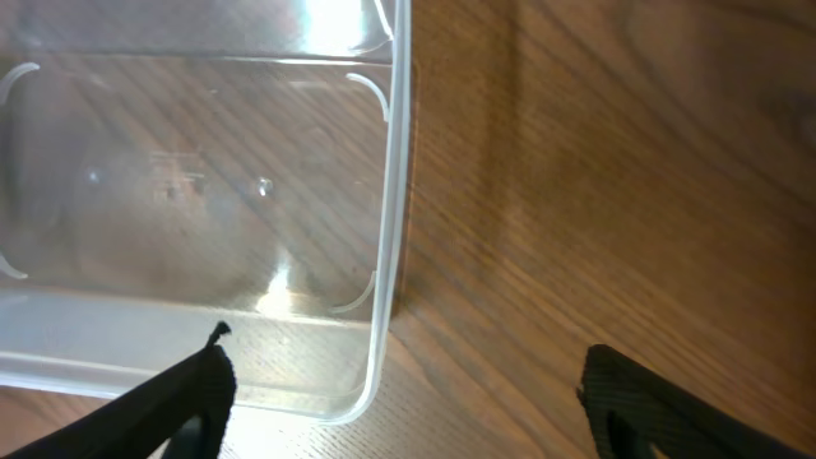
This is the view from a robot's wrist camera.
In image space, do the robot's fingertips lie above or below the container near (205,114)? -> Below.
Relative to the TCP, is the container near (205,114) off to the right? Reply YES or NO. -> NO
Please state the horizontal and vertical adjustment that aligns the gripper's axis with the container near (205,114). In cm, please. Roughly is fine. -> 13cm left; 3cm up.
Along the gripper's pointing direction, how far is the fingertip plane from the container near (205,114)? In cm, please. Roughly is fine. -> 20cm forward.
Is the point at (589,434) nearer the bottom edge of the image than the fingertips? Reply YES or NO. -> YES.
